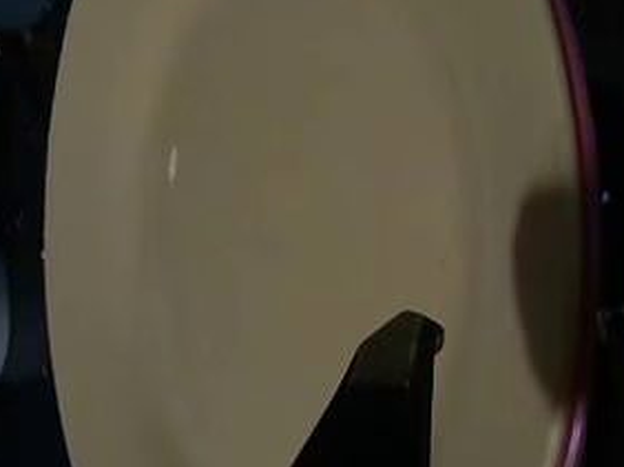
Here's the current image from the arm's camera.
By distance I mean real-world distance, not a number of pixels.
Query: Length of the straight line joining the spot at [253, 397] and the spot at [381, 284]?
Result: 5.0 centimeters
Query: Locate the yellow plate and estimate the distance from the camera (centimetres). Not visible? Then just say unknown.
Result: [302, 136], 19.2 centimeters
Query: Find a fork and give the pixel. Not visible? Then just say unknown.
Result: unknown
